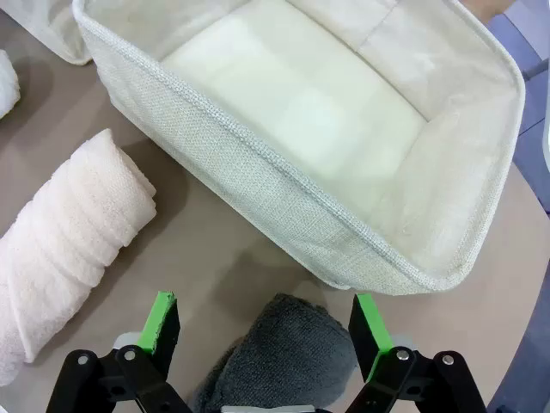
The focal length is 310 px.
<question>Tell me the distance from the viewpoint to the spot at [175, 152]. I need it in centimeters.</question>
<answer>About 21.3 cm from the camera.</answer>
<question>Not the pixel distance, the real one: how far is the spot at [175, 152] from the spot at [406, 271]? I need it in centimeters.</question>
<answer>approx 16.9 cm</answer>
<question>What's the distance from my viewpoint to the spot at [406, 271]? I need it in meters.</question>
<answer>The camera is 0.136 m from the spot at [406, 271].</answer>
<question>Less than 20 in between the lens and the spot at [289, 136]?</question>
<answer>yes</answer>
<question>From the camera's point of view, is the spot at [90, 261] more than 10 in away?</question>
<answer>no</answer>
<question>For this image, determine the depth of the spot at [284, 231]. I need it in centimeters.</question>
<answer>It's 19.9 cm away.</answer>
